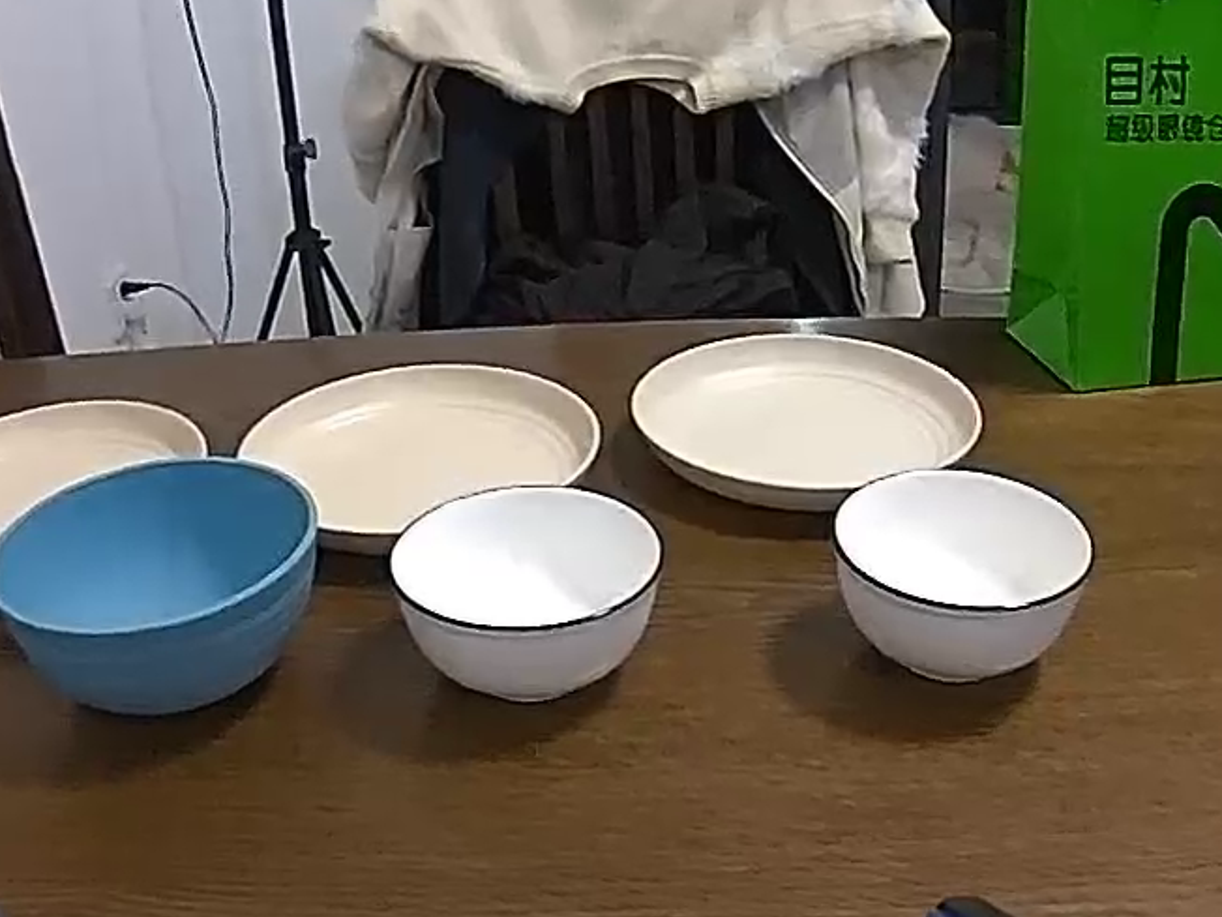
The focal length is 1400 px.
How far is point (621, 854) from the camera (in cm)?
52.0
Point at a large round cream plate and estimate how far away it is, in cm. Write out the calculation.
Position in the image: (789, 422)
Edge pixels: (634, 420), (981, 420)
Apparent size = 981 − 634 = 347 px
Real size ≈ 20.0 cm
Distance = focal length × real size / apparent size = 1400 × 20.0 / 347 = 80.7 cm
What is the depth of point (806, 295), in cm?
162.2
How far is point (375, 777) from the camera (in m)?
0.571
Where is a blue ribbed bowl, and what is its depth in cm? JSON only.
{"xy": [195, 557], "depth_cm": 66.6}
